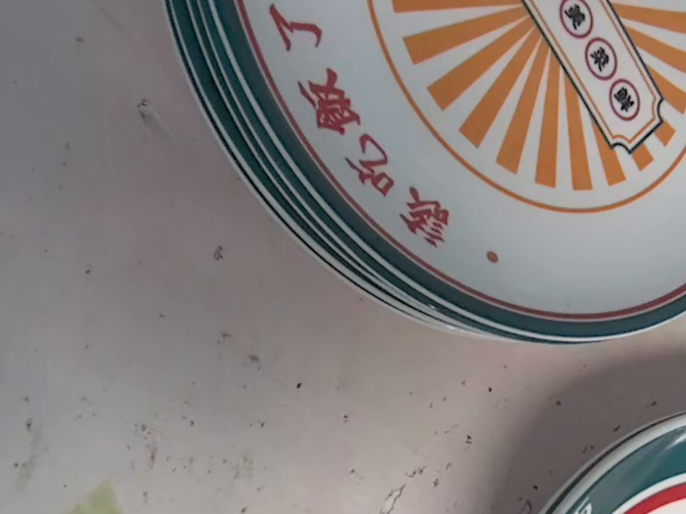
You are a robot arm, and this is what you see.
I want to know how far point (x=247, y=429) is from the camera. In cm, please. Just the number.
19
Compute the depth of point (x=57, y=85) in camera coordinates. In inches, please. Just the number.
8
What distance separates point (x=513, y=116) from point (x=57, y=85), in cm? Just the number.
11
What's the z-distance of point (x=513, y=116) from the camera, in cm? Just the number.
19
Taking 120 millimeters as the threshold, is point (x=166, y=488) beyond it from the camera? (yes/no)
yes
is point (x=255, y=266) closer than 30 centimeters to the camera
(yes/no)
yes
